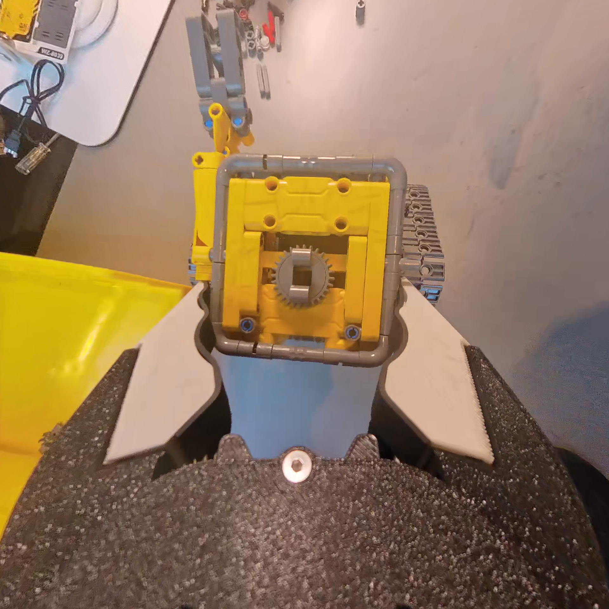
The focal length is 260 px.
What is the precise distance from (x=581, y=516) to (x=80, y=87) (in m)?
0.407

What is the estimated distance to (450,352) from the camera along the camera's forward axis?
8.6 centimetres

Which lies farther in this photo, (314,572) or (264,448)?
(264,448)

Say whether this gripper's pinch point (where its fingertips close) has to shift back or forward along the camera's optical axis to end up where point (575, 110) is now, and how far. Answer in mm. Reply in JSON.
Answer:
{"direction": "forward", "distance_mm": 53}

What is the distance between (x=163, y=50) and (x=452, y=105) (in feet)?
0.866

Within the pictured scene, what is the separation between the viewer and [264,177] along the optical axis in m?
0.121

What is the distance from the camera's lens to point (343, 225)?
0.117m

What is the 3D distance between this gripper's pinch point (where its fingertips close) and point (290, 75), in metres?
0.203

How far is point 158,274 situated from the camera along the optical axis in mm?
245

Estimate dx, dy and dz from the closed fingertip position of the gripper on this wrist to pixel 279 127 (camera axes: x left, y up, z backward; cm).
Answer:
(2.2, 14.5, -7.7)

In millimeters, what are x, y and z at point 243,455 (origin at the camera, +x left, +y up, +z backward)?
(14, -34, -57)

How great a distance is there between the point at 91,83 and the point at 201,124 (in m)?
0.112

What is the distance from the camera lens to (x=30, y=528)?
4.6cm

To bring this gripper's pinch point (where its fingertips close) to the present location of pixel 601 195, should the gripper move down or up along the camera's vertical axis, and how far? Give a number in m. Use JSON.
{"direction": "up", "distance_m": 0.074}

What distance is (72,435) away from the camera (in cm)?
6.1

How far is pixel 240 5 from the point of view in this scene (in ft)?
0.735

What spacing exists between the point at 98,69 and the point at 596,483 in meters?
0.557

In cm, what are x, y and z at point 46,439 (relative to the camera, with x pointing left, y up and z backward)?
(24.9, -13.1, -24.7)

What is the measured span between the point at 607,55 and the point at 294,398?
0.379 metres

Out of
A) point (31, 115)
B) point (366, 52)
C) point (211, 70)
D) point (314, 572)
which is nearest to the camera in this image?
point (314, 572)

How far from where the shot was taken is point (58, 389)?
0.254 meters

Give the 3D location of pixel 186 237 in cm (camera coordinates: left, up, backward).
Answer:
(11.1, 6.3, -24.1)

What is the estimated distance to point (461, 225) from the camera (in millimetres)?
218

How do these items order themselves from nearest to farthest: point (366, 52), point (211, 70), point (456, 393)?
point (456, 393), point (211, 70), point (366, 52)

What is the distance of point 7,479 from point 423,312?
375 mm

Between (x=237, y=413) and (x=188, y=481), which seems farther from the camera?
(x=237, y=413)

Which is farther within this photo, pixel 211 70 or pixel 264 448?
pixel 264 448
